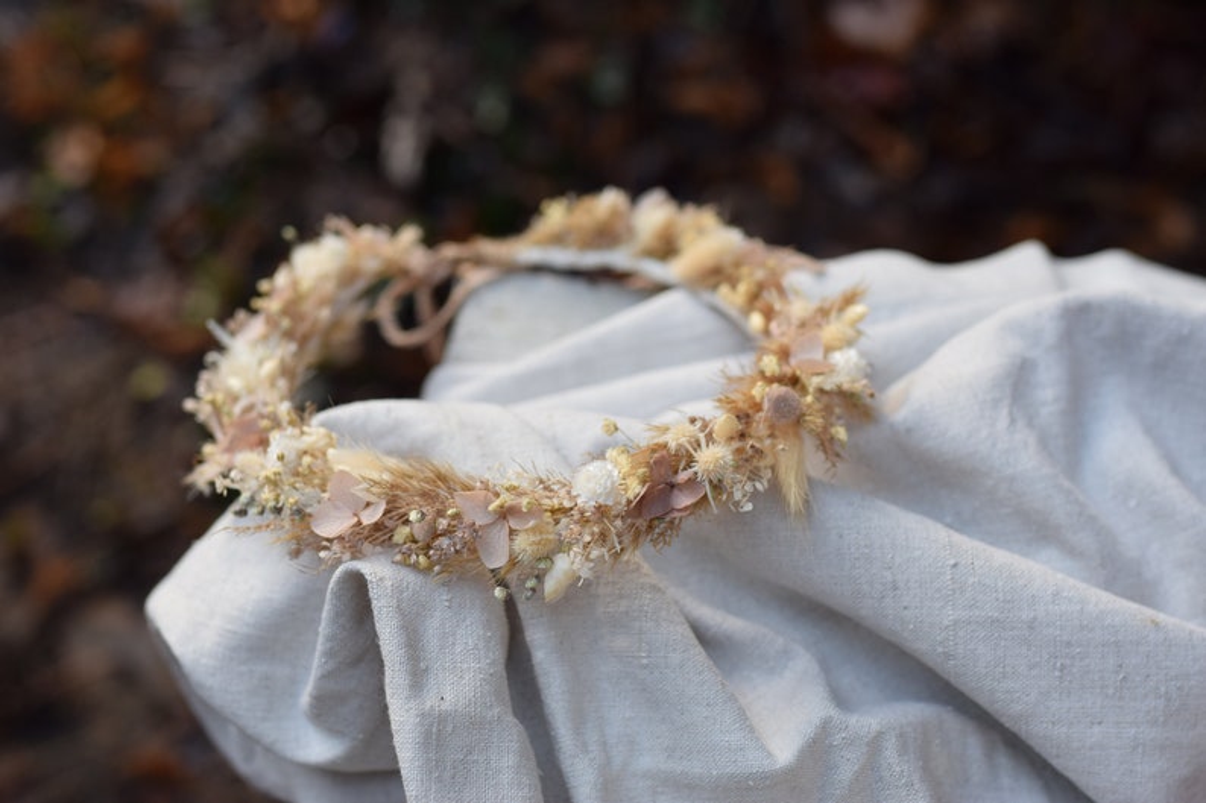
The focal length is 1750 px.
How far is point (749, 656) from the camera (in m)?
0.558
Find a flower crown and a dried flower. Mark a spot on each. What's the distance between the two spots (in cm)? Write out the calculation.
Flower crown: at (520, 506), depth ~ 52.5 cm
Dried flower: at (495, 522), depth ~ 52.6 cm
Gap across the image ~ 0.9 cm
Depth gap = 52.6 - 52.5 = 0.1 cm
Distance = sqrt(gap across the image**2 + depth gap**2) = sqrt(0.9**2 + 0.1**2) = 0.9 cm
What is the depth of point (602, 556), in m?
0.528
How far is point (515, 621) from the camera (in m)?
0.556
